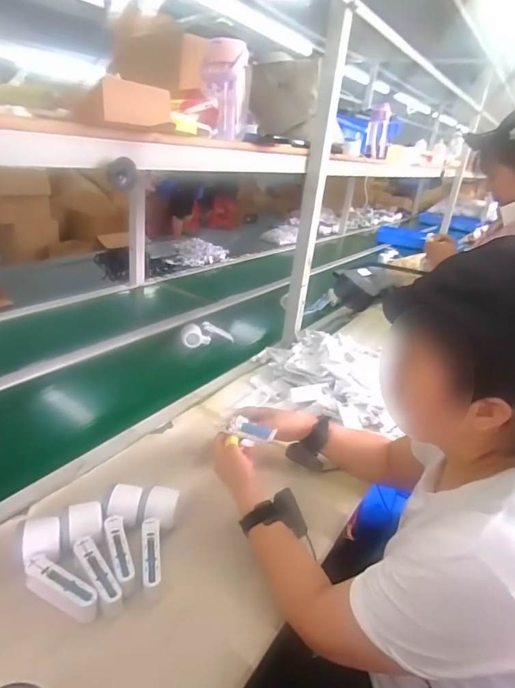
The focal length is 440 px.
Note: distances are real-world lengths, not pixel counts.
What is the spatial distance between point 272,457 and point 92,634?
39.4 centimetres

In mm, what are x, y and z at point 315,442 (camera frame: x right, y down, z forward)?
(108, 181, 812)

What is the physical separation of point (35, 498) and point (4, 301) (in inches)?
32.89

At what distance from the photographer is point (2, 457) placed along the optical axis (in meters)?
1.012

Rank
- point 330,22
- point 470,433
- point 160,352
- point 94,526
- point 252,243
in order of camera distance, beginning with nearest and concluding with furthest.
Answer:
point 470,433
point 94,526
point 330,22
point 160,352
point 252,243

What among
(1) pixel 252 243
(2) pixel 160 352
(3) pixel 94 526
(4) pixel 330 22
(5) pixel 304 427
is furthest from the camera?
(1) pixel 252 243

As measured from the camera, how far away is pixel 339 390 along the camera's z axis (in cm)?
101.8

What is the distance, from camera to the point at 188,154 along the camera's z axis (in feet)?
3.113

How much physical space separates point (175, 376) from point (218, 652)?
36.08 inches

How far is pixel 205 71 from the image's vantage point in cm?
84.6

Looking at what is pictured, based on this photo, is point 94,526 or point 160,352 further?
point 160,352

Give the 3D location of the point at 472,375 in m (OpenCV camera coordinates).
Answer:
(0.216, 0.032, 0.443)

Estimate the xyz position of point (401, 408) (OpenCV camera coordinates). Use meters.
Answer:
(0.175, 0.078, 0.533)

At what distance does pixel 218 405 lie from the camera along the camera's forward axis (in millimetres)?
970

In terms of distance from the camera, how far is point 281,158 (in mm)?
1085

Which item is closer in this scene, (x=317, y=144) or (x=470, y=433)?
(x=470, y=433)

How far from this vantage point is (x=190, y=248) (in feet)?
6.597

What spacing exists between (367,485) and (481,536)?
15.75 inches

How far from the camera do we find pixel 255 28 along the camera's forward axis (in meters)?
1.060

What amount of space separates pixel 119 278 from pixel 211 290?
39.6cm

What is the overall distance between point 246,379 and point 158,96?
0.622m

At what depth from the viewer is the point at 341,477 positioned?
0.800 metres

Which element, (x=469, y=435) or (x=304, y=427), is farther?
(x=304, y=427)
